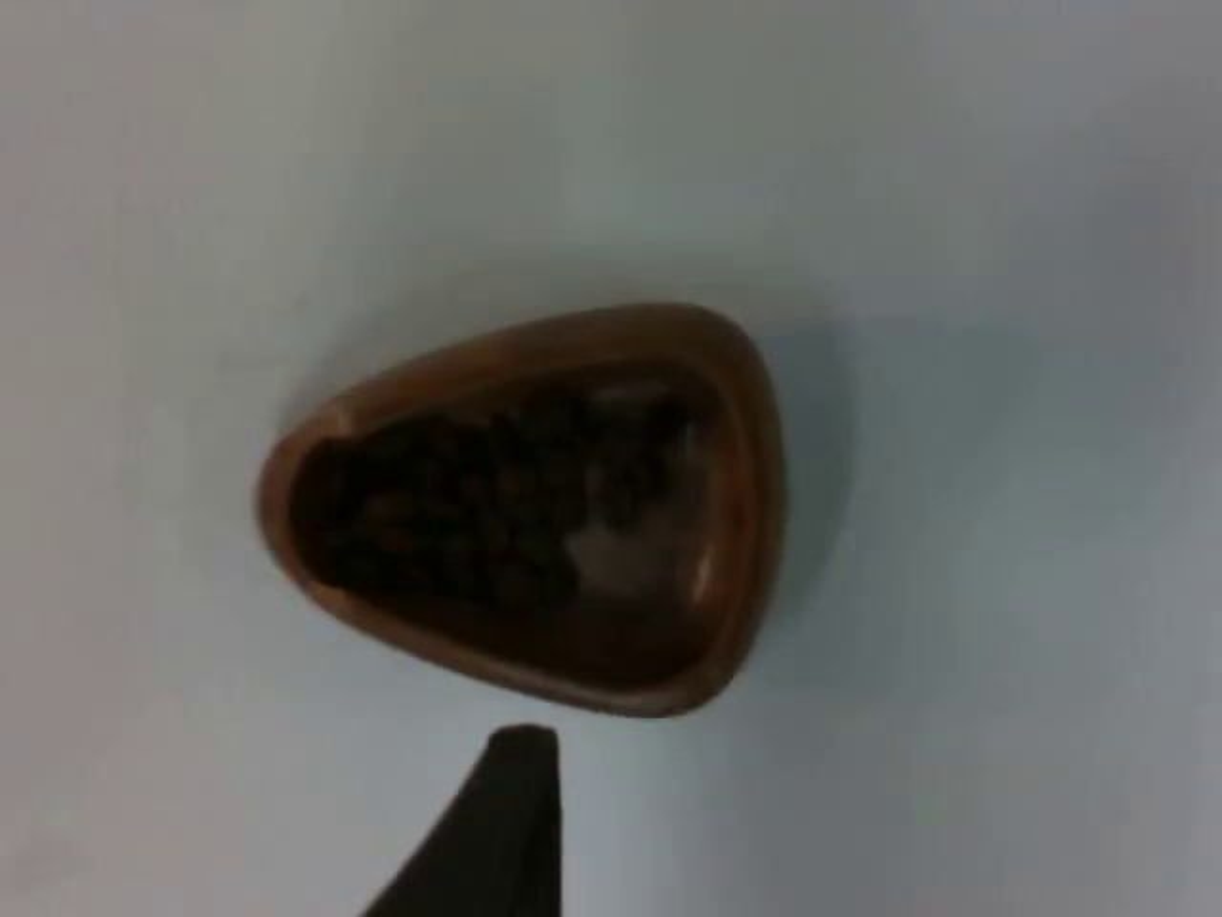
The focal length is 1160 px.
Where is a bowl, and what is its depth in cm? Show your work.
Location: (655, 635)
Endpoints: (258, 510), (783, 510)
Size in the image = 783 − 258 = 525 px
Real size ≈ 9.5 cm
Depth = focal length × real size ÷ size in the image = 1160 × 9.5 ÷ 525 = 21.0 cm
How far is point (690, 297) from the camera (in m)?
0.223
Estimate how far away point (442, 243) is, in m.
0.221
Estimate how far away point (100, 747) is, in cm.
23.3
